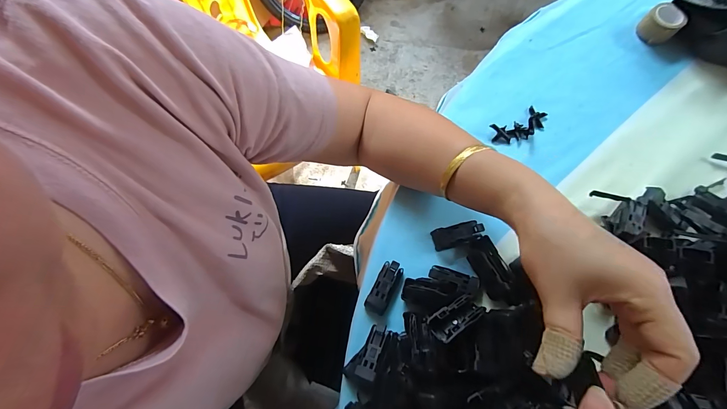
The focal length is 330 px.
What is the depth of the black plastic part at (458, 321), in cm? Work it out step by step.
Edge pixels: (432, 334), (473, 302)
True size: about 3.9 cm
Size in pixels = sqrt((473 - 432)^2 + (334 - 302)^2) = 52 px
Distance from the camera = focal length * true size / size in pixels = 330 * 3.9 / 52 = 24.8 cm
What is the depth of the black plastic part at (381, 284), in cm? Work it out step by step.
Edge pixels: (397, 262), (372, 312)
True size: about 5.2 cm
Size in pixels = sqrt((397 - 372)^2 + (312 - 262)^2) = 56 px
Distance from the camera = focal length * true size / size in pixels = 330 * 5.2 / 56 = 30.6 cm
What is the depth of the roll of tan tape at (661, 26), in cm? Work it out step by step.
Edge pixels: (642, 40), (678, 8)
True size: about 5.6 cm
Size in pixels = sqrt((678 - 642)^2 + (40 - 8)^2) = 48 px
Distance from the camera = focal length * true size / size in pixels = 330 * 5.6 / 48 = 38.5 cm
